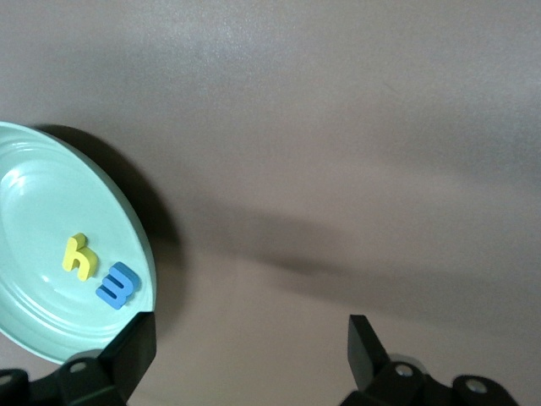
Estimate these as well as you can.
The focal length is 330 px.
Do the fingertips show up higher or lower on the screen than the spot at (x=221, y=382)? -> higher
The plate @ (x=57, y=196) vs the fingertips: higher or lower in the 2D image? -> higher
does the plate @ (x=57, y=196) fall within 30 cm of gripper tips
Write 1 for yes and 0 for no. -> 1
